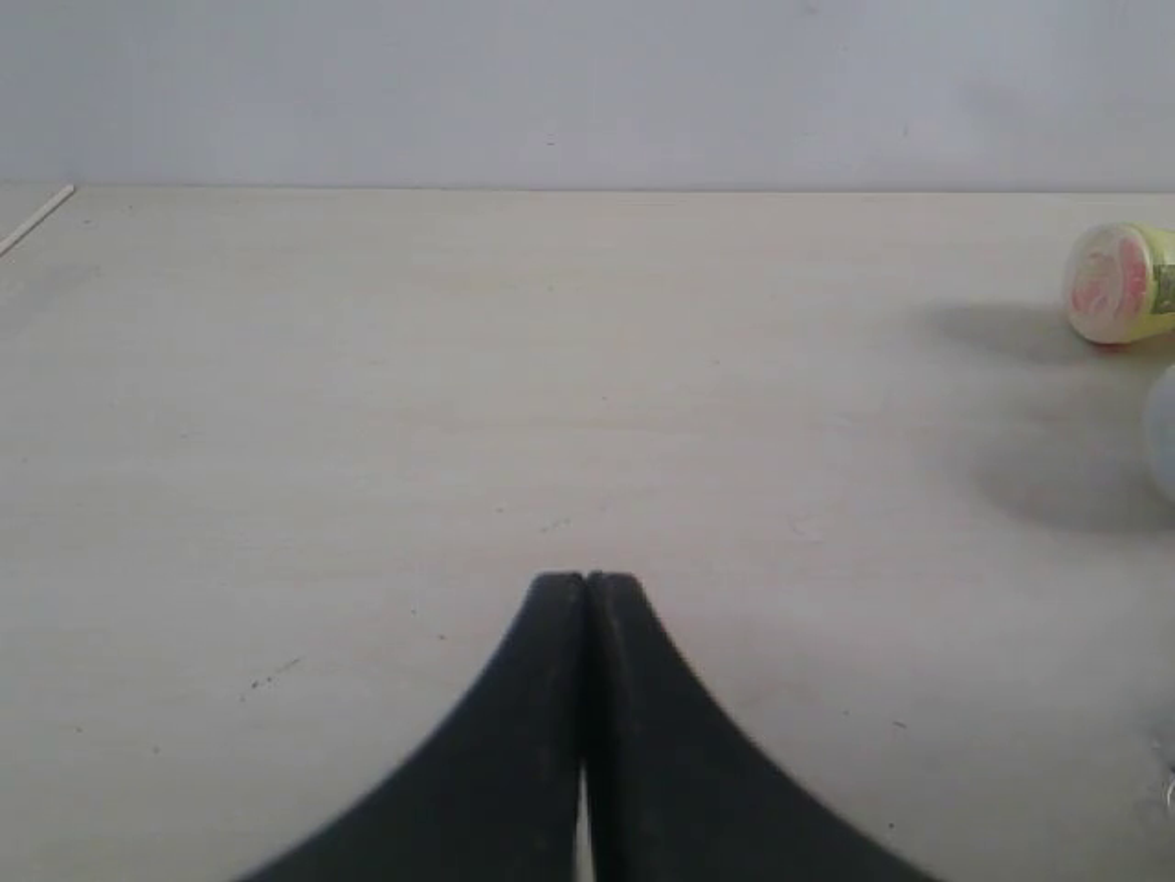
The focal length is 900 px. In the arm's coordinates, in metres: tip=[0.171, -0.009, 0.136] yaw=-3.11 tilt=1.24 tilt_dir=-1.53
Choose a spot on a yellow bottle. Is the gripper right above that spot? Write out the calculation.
Yellow bottle: pixel (1117, 283)
Spot straight below the gripper: below the image
Error right in the image ≈ 0.259 m
Error up in the image ≈ 0.314 m
Image right, in the arm's axes = (cos(yaw), sin(yaw)) = (cos(-3.11), sin(-3.11)) = (-1.000, -0.032)
Image up, in the arm's axes = (-sin(yaw), cos(yaw)) = (0.032, -1.000)
Move = error right * image right + error up * image up = 0.259 * (-1.000, -0.032) + 0.314 * (0.032, -1.000) = (-0.249, -0.322) m
Goal = tip + move = (0.171, -0.009) + (-0.249, -0.322) = (-0.078, -0.331) m
Length of the move = sqrt((-0.249)^2 + (-0.322)^2) = 0.407 m
Lined up (within 0.02 m)? 0.407 >= 0.02, so no
